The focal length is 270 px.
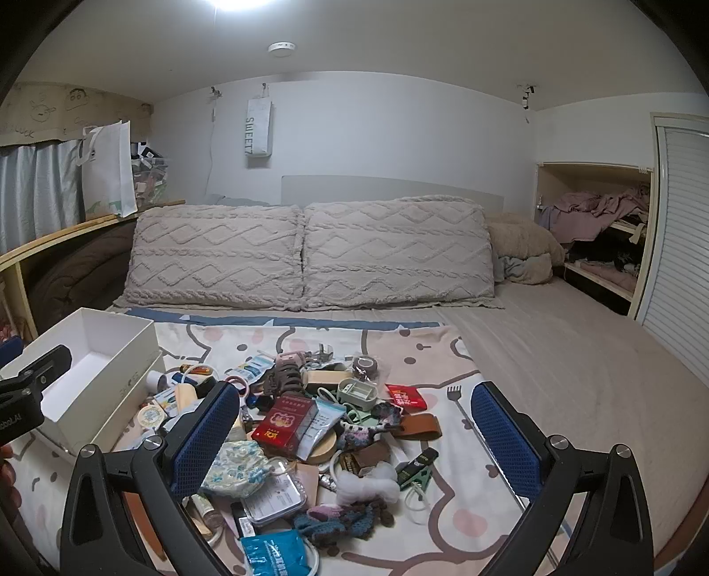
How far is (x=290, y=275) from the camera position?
84.3 centimetres

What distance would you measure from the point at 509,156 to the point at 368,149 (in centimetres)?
78.9

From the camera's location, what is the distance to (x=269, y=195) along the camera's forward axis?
1.224 meters

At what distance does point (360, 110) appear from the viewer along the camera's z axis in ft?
3.522

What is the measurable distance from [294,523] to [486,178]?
1.554 metres

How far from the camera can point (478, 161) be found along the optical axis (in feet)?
3.908

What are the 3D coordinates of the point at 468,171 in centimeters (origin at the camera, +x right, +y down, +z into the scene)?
(57.6, -69.3, 121.6)

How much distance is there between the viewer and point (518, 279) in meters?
1.045

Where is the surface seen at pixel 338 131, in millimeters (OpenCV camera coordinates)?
(-89, -825, 1113)

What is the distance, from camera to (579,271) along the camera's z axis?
974 millimetres

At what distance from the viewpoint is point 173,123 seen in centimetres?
99.2

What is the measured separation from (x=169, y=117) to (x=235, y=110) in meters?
0.433

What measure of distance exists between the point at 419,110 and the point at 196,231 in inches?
45.12

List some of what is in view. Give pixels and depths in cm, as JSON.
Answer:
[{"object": "stiff red carton", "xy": [286, 422], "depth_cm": 32.3}, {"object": "bed", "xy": [576, 346], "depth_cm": 57.1}]

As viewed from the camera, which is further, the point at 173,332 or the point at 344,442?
the point at 173,332

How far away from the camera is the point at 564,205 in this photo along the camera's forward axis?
1036mm

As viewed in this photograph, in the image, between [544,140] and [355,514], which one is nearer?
[355,514]

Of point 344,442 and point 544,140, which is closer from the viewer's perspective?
point 344,442
